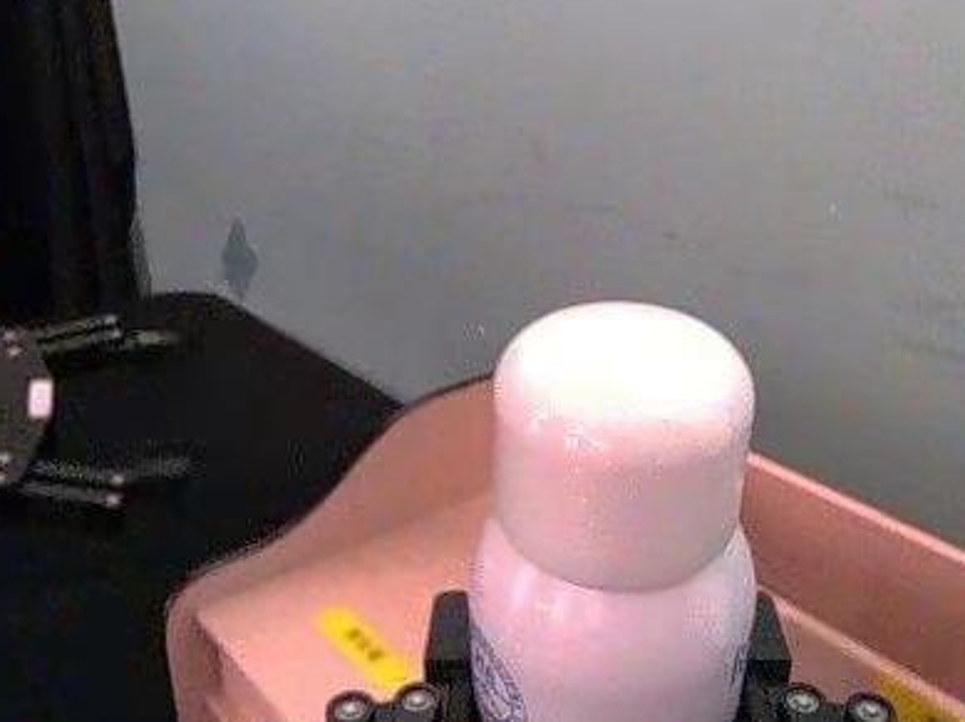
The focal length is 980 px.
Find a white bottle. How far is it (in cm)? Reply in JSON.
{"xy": [616, 579], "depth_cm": 11.9}
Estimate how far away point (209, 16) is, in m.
0.826
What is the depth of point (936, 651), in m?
0.323
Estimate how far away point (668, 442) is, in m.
0.111
